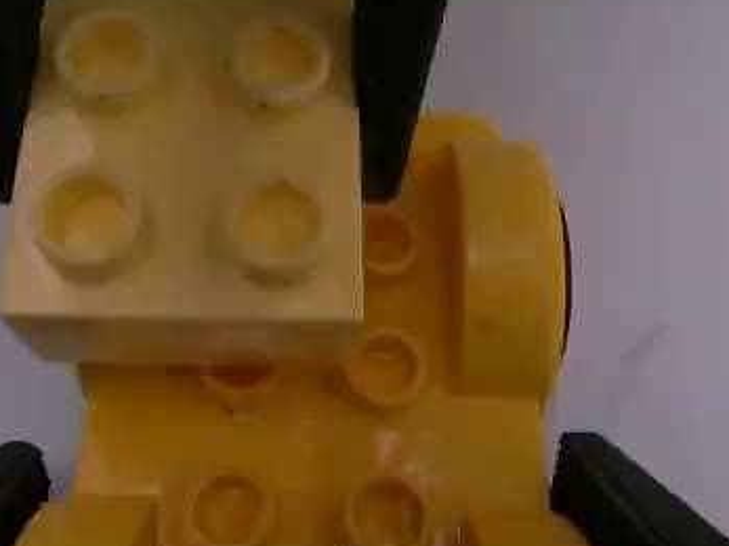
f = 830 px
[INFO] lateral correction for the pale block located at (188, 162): left
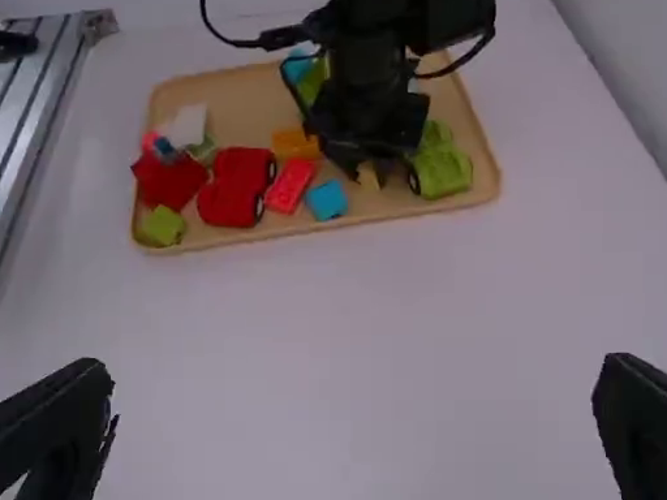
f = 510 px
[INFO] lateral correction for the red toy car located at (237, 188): left
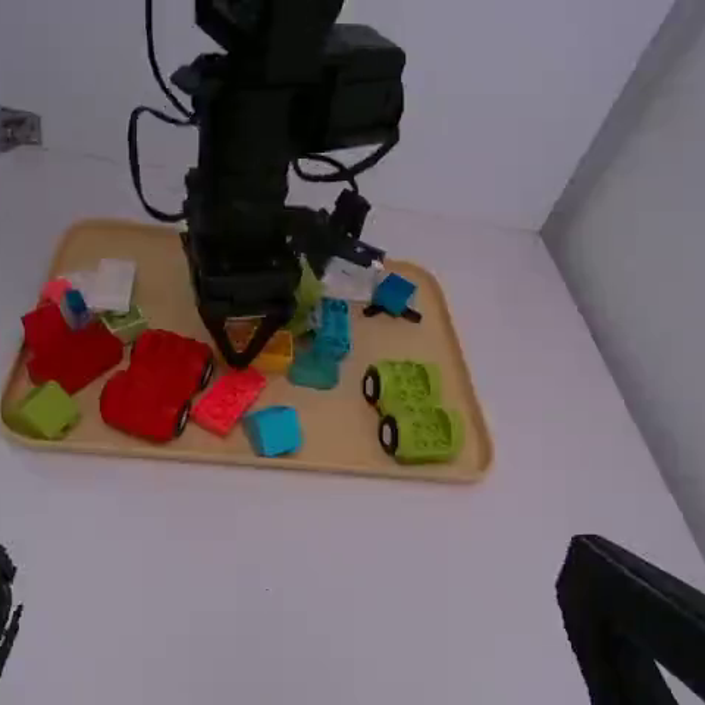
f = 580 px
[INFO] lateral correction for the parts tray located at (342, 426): right
